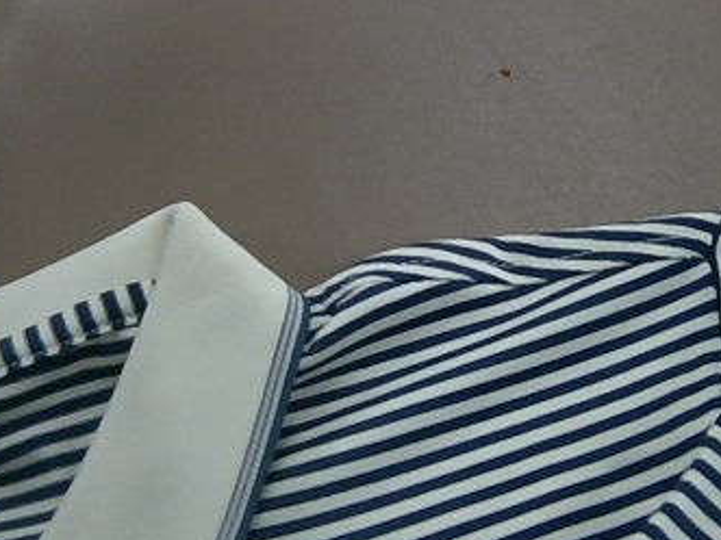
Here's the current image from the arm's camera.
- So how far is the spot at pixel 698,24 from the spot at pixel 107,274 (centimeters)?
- 18.6 cm.
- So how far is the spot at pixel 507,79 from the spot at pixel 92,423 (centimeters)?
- 15.0 cm.
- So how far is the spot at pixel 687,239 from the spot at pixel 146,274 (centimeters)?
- 13.9 cm.
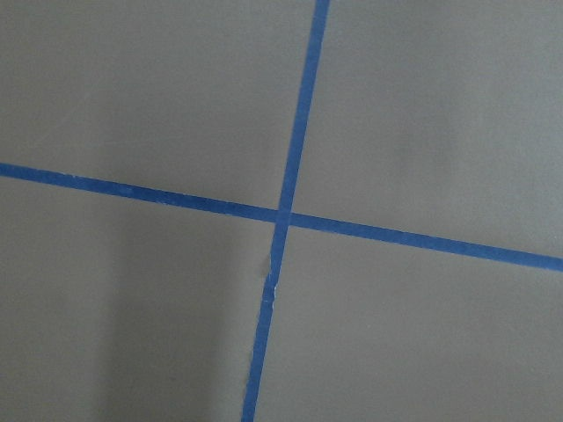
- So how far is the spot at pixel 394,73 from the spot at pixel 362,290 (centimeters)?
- 16.4 cm.
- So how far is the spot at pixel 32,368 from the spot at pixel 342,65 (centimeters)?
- 33.5 cm.
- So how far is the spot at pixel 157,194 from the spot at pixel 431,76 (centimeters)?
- 22.2 cm.
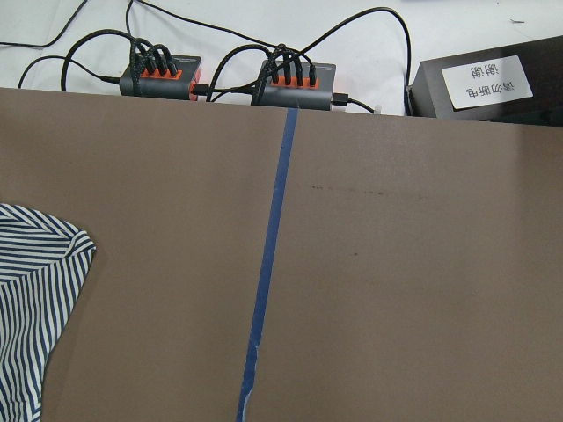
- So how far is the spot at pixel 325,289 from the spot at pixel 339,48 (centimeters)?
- 33.4 cm.
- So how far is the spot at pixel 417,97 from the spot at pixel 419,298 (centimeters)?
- 24.2 cm.
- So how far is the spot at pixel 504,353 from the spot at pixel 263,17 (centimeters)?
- 49.0 cm.
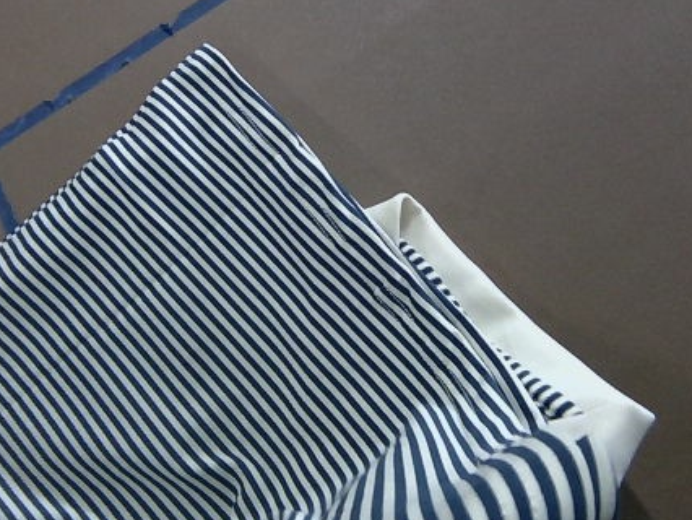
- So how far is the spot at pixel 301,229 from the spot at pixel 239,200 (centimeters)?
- 3.6 cm.
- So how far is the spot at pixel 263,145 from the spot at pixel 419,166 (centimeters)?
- 8.0 cm.
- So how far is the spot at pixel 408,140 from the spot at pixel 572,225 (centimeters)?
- 9.2 cm.
